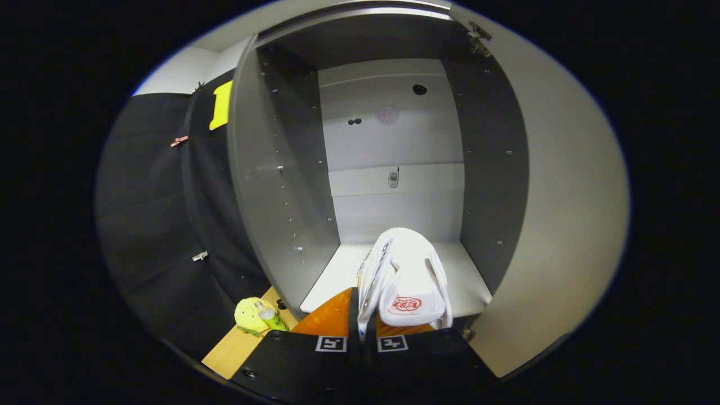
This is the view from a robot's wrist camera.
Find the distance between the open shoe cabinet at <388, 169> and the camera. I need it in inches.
That's 17.1 in.
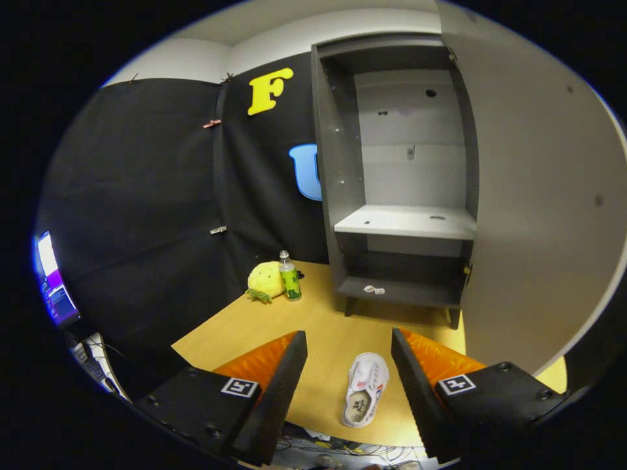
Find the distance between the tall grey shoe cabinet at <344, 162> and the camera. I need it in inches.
That's 20.8 in.
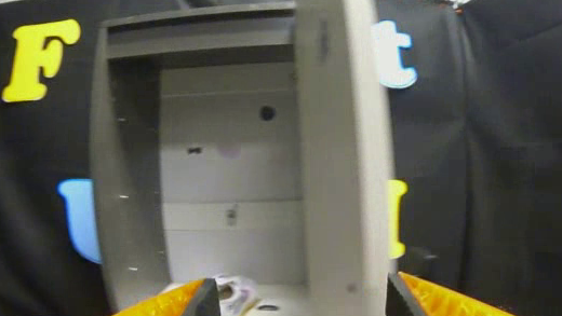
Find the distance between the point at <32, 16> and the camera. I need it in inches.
That's 33.4 in.
